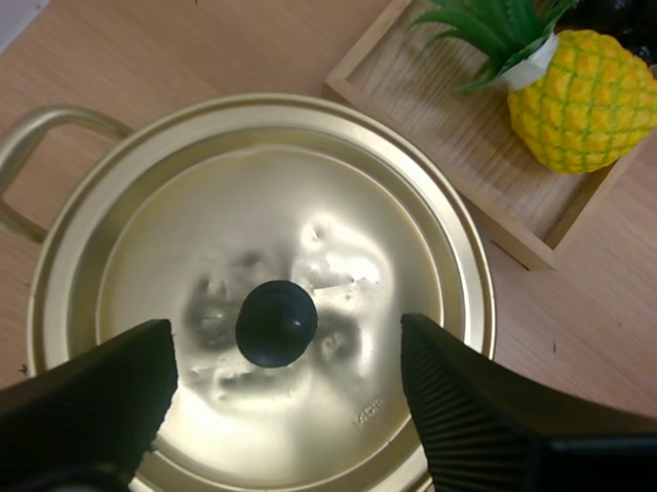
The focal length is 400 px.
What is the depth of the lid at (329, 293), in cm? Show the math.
Actual size ~ 16.6 cm
Edge pixels: (33, 293), (492, 293)
Size in the image = 492 - 33 = 459 px
Depth = focal length * actual size / size in the image = 400 * 16.6 / 459 = 14.5 cm
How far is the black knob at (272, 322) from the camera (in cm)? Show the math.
Actual size ~ 2.5 cm
Edge pixels: (243, 302), (307, 345)
Size in the image = sqrt((307 - 243)**2 + (345 - 302)**2) = 77 px
Depth = focal length * actual size / size in the image = 400 * 2.5 / 77 = 13.0 cm
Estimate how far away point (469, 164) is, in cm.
22.8
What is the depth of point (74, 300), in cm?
13.8
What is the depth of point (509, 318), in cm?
23.6
